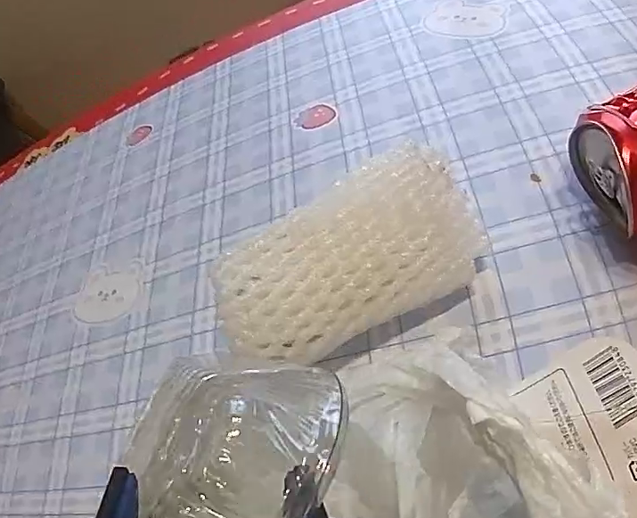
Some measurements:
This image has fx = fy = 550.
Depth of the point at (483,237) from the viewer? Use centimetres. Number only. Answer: 26.1
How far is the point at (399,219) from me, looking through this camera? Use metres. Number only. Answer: 0.229
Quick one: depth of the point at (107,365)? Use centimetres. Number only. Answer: 31.7
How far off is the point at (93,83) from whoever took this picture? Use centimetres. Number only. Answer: 124.3
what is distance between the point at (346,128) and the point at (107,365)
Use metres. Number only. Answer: 0.212
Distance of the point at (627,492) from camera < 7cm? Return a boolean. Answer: False
